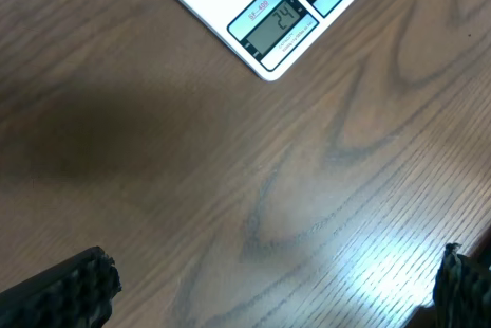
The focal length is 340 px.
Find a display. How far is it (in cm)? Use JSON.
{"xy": [270, 31], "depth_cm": 30.5}
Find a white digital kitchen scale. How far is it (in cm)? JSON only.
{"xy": [268, 1], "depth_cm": 30.6}
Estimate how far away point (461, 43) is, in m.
0.348
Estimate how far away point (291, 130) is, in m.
0.316
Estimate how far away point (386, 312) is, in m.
0.308
